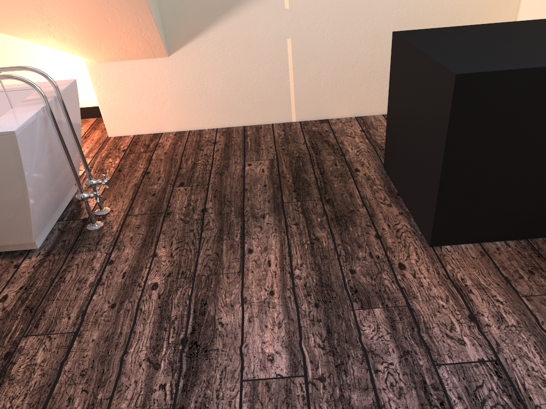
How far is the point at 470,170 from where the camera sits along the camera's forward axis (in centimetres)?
189

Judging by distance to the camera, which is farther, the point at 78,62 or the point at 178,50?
the point at 78,62

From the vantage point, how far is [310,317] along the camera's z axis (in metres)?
1.80

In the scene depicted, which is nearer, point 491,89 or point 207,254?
point 491,89

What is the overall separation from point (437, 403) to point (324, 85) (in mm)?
2585

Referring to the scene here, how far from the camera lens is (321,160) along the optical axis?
3.00 m

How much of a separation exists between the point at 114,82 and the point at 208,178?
118 centimetres

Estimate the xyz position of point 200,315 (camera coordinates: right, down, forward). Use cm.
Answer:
(-28, 36, 185)

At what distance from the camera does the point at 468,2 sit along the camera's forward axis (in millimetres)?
3222

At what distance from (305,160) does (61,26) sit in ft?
5.77

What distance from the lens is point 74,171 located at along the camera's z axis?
2288mm

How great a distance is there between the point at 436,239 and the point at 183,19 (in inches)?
89.2

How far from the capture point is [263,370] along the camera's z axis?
1.61 m

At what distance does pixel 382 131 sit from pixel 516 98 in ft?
5.38

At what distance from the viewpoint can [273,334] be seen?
1.74 m

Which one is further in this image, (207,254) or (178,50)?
(178,50)

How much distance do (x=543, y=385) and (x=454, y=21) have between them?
2.67 metres

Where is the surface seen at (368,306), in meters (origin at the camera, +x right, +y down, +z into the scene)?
(0.37, 0.32, 1.83)

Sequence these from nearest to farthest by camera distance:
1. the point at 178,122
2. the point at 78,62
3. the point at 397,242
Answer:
1. the point at 397,242
2. the point at 178,122
3. the point at 78,62

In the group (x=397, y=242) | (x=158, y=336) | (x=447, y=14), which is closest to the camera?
(x=158, y=336)

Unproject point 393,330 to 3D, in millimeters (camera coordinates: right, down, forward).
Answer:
(436, 391, 1714)

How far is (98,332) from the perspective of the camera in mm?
1820

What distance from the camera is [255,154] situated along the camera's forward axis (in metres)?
3.16
